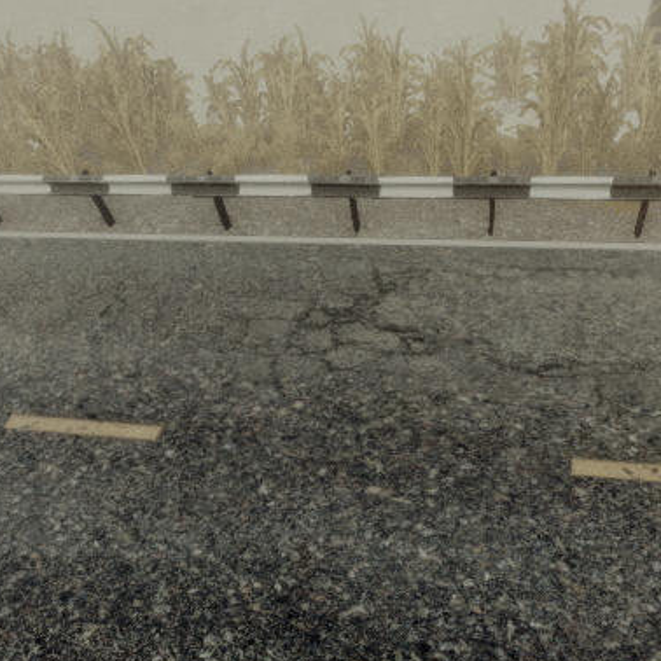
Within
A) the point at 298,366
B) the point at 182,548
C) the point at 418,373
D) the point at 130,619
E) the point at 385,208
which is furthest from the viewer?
the point at 385,208

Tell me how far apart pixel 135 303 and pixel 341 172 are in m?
4.24

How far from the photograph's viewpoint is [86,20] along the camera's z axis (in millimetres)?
22650

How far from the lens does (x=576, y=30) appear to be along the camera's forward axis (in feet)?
30.4

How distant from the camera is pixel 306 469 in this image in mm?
5224

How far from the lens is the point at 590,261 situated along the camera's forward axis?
6.92 meters

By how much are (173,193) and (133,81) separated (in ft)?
12.3

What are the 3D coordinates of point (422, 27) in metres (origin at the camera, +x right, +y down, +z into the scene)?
(2.78, -8.52, 17.39)

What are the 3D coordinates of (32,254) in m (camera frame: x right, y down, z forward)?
(-4.29, -1.01, 9.23)

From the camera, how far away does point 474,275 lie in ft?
23.2

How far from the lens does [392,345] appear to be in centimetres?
630

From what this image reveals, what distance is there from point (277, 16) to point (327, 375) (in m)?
17.4

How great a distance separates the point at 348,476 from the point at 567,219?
5.26m

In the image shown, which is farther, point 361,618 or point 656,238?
point 656,238

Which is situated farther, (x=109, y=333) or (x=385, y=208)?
(x=385, y=208)

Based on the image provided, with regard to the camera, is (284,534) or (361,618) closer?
(361,618)

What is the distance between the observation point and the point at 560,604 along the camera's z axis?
3.82m

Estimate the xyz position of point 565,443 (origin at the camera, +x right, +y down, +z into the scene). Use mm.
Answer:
(2192, 1048, 4868)

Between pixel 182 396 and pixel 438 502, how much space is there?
3.07m

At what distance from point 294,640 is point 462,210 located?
6.55m

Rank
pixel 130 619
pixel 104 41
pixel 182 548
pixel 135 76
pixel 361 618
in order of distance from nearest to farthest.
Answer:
pixel 361 618 < pixel 130 619 < pixel 182 548 < pixel 135 76 < pixel 104 41

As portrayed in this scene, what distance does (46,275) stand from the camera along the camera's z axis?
8.67 metres

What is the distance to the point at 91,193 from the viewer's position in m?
9.14
